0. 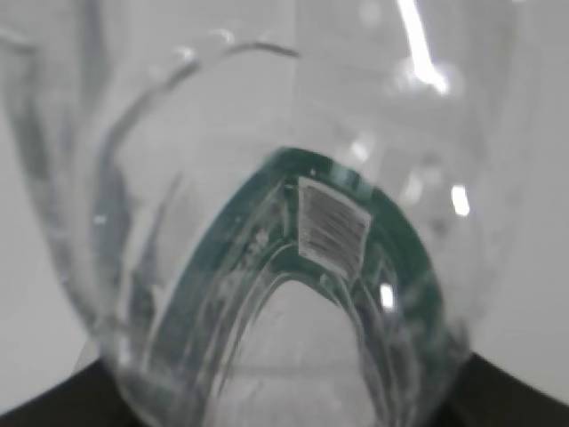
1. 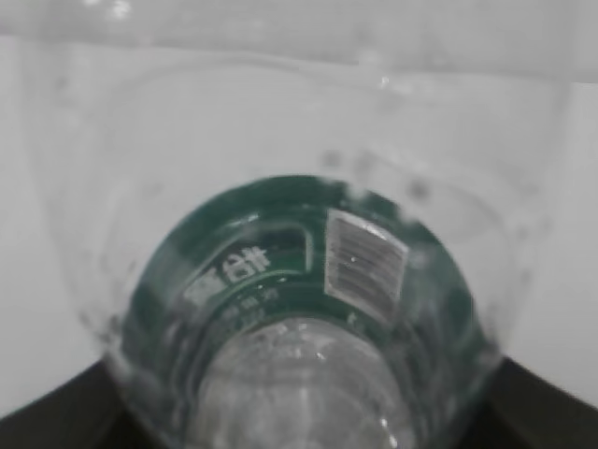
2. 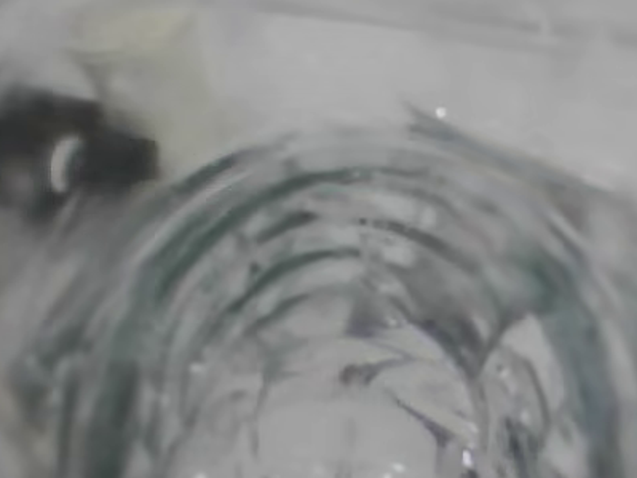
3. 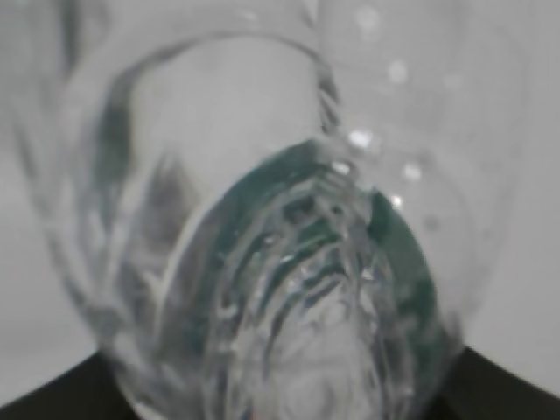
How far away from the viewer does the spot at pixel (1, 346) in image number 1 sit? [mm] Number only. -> 156
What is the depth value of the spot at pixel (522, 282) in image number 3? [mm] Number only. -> 334
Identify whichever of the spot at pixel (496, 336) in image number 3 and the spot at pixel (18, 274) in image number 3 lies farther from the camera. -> spot at pixel (496, 336) in image number 3
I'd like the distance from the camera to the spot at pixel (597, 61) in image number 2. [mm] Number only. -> 482
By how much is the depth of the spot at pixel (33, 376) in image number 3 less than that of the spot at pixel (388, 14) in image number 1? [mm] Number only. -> 100
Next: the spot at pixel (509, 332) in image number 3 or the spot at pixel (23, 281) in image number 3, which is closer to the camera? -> spot at pixel (23, 281) in image number 3
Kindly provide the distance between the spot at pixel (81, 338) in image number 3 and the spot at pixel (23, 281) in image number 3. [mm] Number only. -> 55
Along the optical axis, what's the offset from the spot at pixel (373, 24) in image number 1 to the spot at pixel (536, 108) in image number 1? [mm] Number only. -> -57
